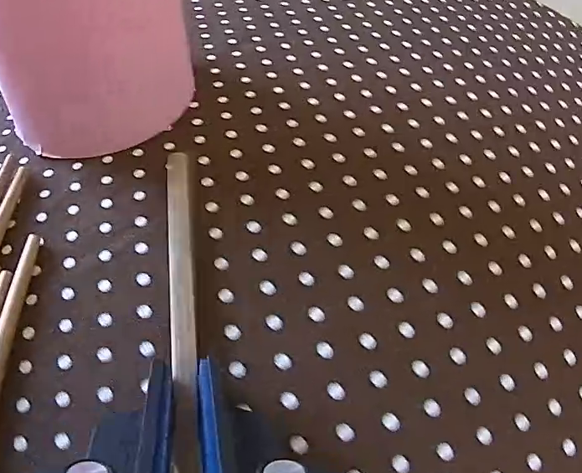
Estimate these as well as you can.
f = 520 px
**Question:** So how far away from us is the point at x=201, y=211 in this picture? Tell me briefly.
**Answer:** About 17.0 centimeters from the camera.

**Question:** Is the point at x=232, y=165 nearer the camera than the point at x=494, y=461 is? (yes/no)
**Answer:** no

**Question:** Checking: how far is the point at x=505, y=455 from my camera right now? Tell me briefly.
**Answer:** That's 11.8 centimeters.

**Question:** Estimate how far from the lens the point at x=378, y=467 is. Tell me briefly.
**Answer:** 11.7 centimeters.

